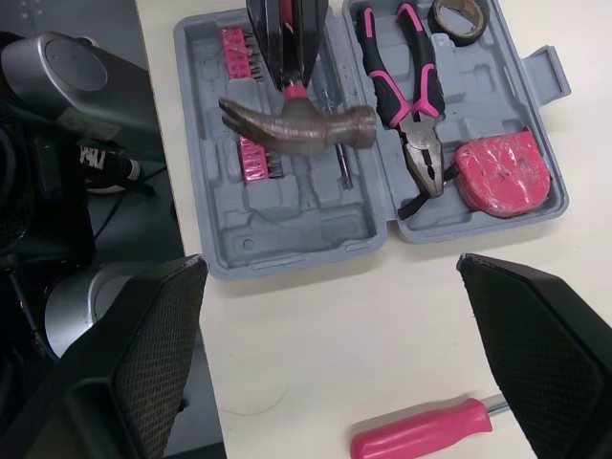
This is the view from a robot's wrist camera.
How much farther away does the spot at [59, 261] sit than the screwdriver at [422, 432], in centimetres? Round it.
The spot at [59, 261] sits 8 centimeters further back.

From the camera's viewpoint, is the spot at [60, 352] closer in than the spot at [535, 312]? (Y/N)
N

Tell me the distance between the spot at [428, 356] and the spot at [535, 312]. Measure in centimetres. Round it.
Somewhere around 19 centimeters.

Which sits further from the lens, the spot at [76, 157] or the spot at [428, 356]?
The spot at [76, 157] is more distant.

